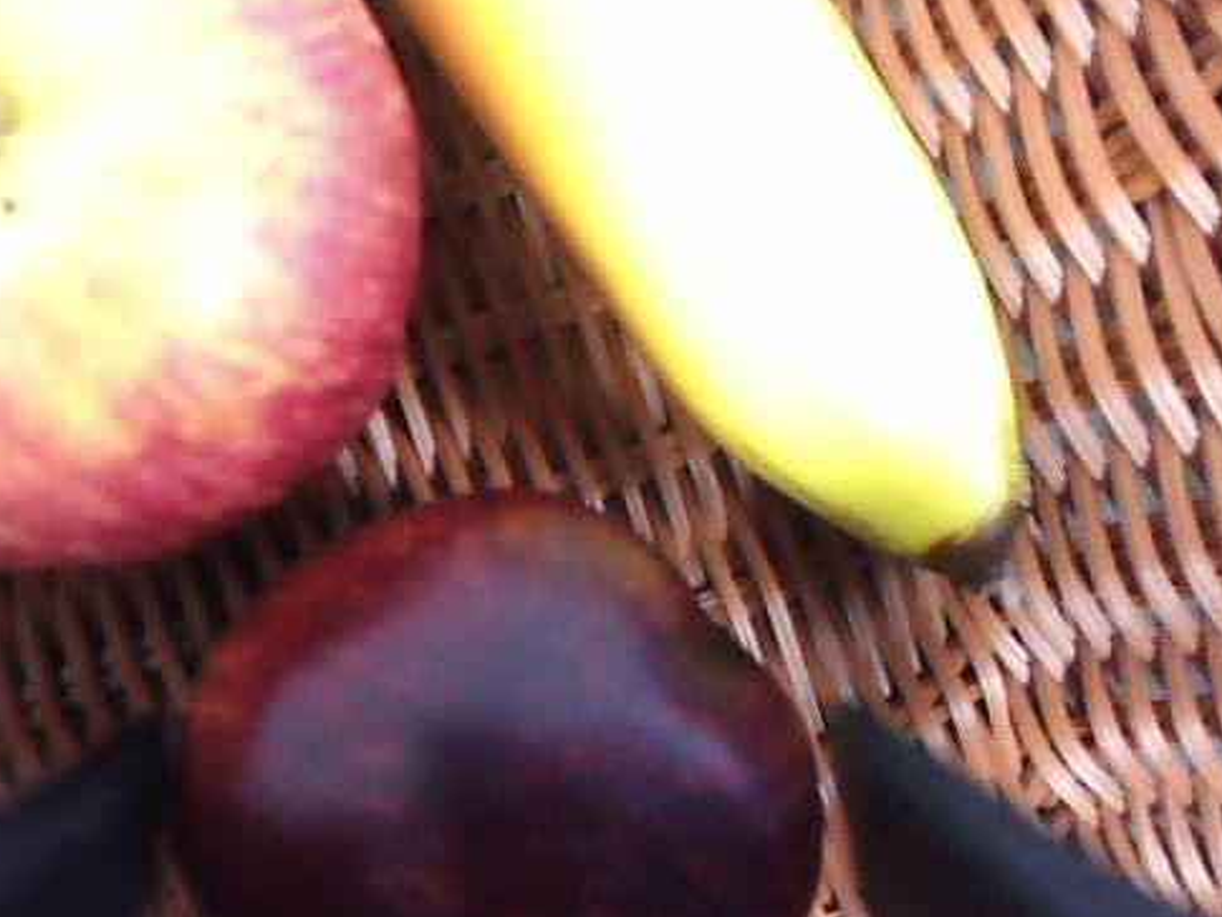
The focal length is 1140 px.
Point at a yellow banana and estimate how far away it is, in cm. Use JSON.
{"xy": [688, 157], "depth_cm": 11.1}
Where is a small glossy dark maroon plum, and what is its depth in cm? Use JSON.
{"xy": [498, 776], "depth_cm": 9.2}
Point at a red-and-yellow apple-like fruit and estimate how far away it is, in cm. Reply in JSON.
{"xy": [34, 195], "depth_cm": 8.6}
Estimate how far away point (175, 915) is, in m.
0.151
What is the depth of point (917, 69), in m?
0.135
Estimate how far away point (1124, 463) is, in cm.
12.9
